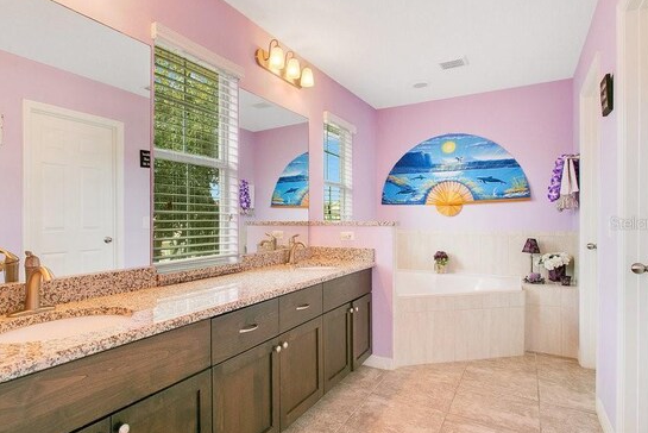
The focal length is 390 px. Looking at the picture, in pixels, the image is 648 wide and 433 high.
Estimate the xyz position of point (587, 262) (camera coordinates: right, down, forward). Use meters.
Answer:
(2.00, 0.35, 3.08)

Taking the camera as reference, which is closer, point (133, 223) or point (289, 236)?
point (133, 223)

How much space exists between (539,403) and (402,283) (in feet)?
6.17

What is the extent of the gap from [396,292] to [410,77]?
2007 mm

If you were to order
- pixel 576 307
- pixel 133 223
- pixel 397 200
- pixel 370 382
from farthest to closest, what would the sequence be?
pixel 397 200 > pixel 576 307 > pixel 370 382 > pixel 133 223

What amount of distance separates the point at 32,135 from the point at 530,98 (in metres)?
4.13

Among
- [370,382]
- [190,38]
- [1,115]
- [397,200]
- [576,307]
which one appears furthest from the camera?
[397,200]

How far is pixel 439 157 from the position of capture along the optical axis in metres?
4.39

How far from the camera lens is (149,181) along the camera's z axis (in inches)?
73.3

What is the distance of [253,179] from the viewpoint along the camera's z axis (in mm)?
2628

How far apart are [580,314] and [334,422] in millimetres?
2253

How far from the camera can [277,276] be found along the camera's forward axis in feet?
7.30

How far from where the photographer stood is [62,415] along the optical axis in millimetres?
947

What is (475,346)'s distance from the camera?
325 cm

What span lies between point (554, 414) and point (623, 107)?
1703 mm

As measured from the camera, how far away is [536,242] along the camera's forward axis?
385cm

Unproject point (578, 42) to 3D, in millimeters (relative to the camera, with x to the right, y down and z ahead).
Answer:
(1882, -1292, 3038)

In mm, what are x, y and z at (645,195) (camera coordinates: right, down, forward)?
(1321, -84, 1694)

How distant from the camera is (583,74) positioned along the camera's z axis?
3093mm

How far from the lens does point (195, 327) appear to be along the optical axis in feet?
4.44

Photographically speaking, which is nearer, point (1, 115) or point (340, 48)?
point (1, 115)

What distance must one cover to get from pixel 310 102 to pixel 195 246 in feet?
5.70

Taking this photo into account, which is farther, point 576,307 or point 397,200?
point 397,200
